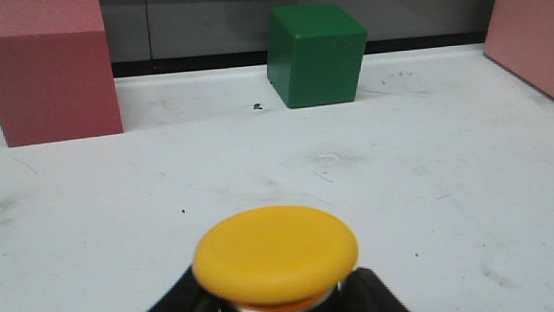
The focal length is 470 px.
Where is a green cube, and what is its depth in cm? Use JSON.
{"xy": [317, 43], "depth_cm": 28.2}
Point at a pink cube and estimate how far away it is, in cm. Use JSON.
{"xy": [44, 55], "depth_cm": 22.9}
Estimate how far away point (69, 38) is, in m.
0.228
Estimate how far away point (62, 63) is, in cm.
23.5
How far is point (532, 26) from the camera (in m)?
0.339
